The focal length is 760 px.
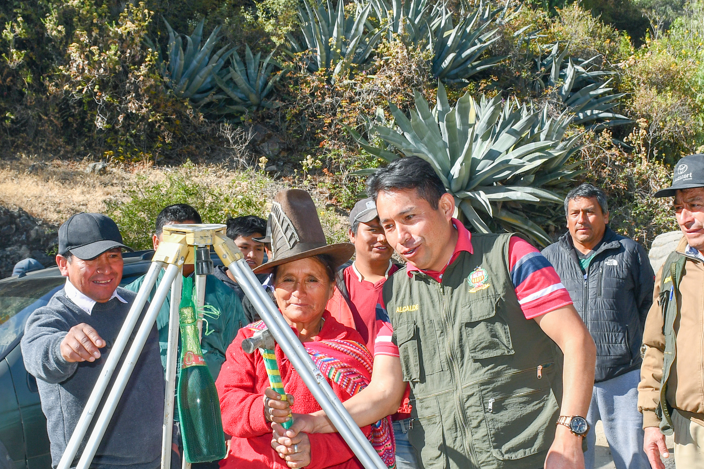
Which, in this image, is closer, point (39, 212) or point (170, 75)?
point (39, 212)

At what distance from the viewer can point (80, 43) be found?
11.9m

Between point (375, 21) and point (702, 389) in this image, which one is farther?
point (375, 21)

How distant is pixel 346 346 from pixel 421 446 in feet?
1.39

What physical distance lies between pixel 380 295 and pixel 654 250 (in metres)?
7.29

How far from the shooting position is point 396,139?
8656mm

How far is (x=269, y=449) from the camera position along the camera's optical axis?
239 cm

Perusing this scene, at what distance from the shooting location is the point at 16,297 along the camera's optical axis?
4.15 meters

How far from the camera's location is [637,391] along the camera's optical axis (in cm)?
386

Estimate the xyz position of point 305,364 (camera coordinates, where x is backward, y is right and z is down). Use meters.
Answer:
(-2.00, -0.12, 0.34)

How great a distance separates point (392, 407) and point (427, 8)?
1239 centimetres

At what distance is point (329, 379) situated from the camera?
8.09ft

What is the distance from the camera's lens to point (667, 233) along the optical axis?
980 centimetres

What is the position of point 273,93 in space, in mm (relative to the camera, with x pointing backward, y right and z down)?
(-13021, -1336, -2380)

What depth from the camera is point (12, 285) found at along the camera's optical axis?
432cm

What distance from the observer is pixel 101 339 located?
2.35m

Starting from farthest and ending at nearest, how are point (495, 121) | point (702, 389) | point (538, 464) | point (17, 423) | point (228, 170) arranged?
1. point (228, 170)
2. point (495, 121)
3. point (17, 423)
4. point (702, 389)
5. point (538, 464)

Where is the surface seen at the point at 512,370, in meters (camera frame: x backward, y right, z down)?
(-2.41, 0.51, 0.43)

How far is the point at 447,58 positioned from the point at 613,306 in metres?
8.63

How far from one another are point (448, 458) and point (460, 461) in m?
0.04

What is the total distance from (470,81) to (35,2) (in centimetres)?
732

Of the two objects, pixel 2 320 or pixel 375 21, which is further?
pixel 375 21

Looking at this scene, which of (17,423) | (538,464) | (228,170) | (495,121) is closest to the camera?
(538,464)
